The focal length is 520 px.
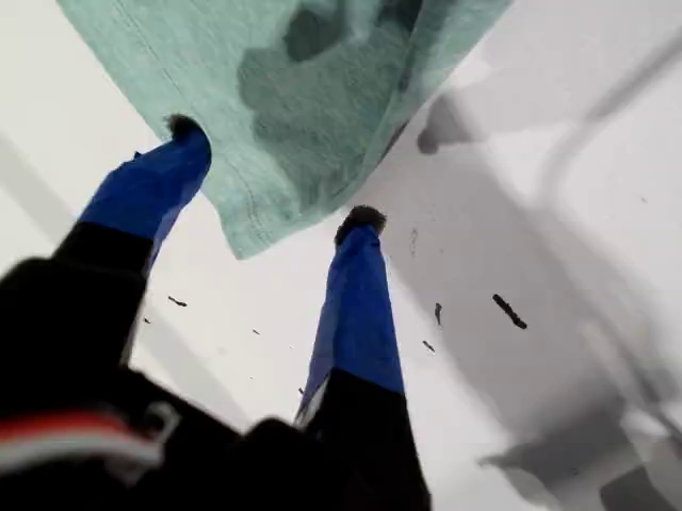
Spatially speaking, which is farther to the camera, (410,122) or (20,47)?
(20,47)

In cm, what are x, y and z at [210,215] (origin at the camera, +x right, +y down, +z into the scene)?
(-5.2, -1.7, 21.4)

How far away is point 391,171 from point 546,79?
52 millimetres

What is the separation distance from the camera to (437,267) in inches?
7.07

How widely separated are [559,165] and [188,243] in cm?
15.4

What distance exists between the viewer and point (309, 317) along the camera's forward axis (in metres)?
0.219

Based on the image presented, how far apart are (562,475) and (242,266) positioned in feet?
0.502

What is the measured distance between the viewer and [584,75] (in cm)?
13.2

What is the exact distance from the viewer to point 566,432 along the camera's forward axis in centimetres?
19.5

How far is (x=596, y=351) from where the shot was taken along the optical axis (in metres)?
0.172

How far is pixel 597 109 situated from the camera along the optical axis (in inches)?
5.29

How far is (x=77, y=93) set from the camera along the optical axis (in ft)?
0.694

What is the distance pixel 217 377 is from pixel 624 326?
192 millimetres

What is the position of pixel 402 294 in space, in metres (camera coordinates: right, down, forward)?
(0.024, 0.014, 0.192)

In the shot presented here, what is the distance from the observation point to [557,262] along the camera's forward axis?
0.161 metres

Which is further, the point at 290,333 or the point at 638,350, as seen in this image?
the point at 290,333

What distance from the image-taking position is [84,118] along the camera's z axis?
0.217 meters

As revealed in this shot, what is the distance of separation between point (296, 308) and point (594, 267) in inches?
4.50

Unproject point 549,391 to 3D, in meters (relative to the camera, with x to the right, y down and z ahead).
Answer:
(0.076, 0.048, 0.188)

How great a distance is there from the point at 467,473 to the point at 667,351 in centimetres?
10.4
